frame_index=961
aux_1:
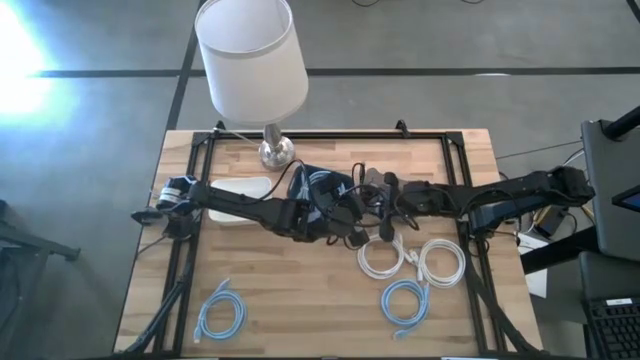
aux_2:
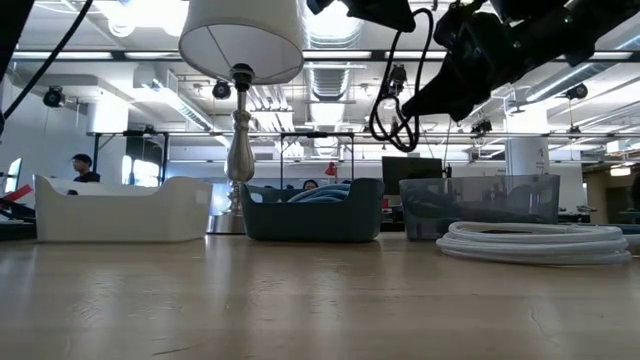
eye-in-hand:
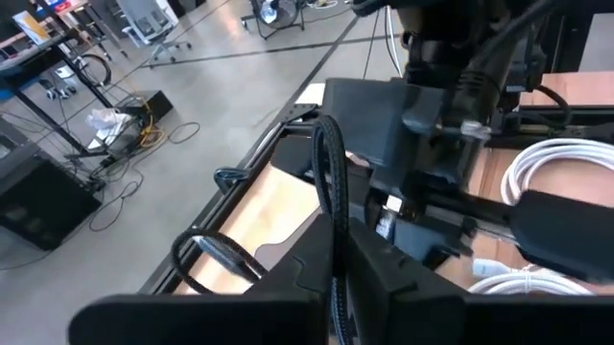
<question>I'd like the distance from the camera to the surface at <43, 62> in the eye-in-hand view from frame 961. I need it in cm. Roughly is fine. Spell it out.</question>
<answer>two hundred thirty-four centimetres</answer>
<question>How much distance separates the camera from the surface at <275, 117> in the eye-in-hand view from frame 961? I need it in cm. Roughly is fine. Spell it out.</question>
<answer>two hundred forty-two centimetres</answer>
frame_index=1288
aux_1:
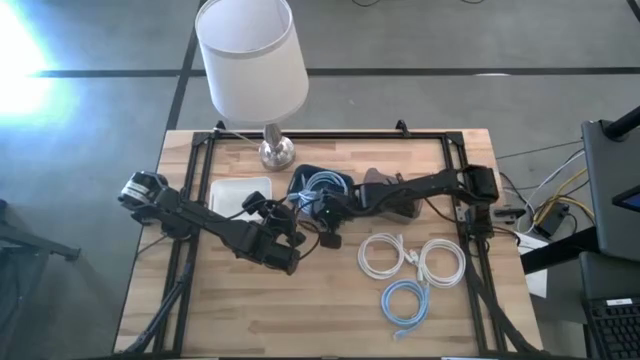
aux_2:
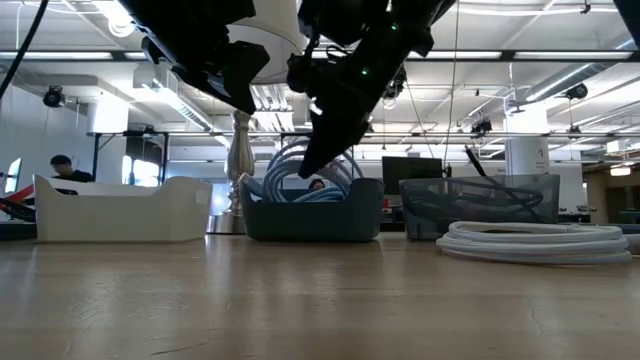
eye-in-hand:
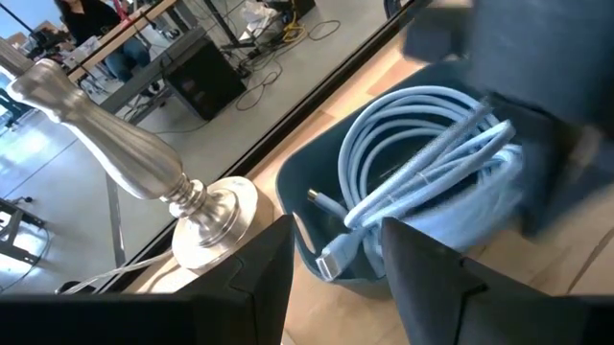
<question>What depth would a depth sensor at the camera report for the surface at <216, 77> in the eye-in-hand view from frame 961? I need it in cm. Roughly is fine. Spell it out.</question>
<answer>three hundred thirty-nine centimetres</answer>
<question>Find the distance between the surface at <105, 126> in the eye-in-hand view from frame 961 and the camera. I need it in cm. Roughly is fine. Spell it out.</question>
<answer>two hundred ninety centimetres</answer>
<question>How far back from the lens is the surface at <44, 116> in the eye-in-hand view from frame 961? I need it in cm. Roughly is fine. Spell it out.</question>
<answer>two hundred fifty-six centimetres</answer>
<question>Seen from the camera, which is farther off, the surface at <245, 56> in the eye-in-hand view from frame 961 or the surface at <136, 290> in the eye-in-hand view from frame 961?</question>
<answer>the surface at <245, 56> in the eye-in-hand view from frame 961</answer>
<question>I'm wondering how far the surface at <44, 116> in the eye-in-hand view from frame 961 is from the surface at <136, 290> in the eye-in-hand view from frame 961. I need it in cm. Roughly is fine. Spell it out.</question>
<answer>one hundred ninety-one centimetres</answer>
